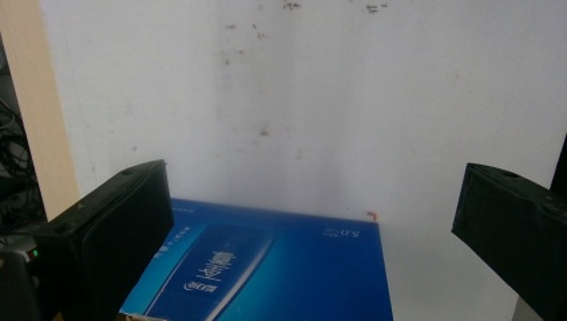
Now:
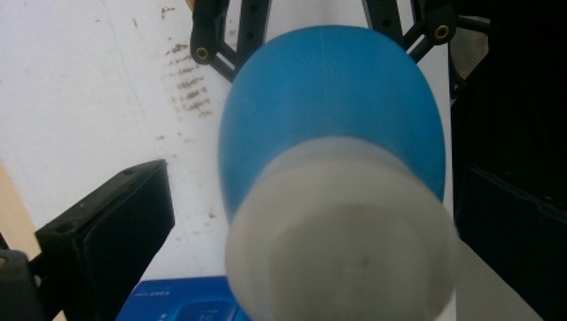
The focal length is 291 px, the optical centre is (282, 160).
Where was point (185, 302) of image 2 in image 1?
[212, 222]
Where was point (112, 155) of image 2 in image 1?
[169, 40]
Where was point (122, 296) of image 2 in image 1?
on the gripper
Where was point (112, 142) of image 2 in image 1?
[174, 24]
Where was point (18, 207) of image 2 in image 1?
[48, 88]
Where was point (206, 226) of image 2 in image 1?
[253, 145]
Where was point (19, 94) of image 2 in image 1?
out of view
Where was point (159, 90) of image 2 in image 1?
out of view
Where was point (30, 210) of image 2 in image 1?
[61, 91]
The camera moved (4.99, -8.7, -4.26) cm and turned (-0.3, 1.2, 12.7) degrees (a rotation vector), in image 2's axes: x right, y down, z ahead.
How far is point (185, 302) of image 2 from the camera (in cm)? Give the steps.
Same point in image 1: (212, 222)
Lens distortion: small
Without the rotation = (212, 222) rotated by (0.3, -1.2, -12.7) degrees = (221, 235)
Shift in y = 235 − 302 = -67 px
Pixels from centre = 235 − 160 = 75 px
Depth = (focal length × move down − pixels from centre × move ahead) ÷ shift = (291 × (-8.7) − 75 × (-4.26)) ÷ (-67) = (-2531.7 − (-319.5)) ÷ (-67) = -2212.2 ÷ (-67) = 33.0 cm
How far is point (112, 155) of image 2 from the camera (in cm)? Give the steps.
Same point in image 1: (169, 40)
Lens distortion: small
Without the rotation = (169, 40) rotated by (0.3, -1.2, -12.7) degrees = (138, 66)
Shift in y = 66 − 155 = -89 px
Pixels from centre = 66 − 160 = -94 px
Depth = (focal length × move down − pixels from centre × move ahead) ÷ shift = (291 × (-8.7) − (-94) × (-4.26)) ÷ (-89) = (-2531.7 − 400.44) ÷ (-89) = -2932.14 ÷ (-89) = 32.9 cm
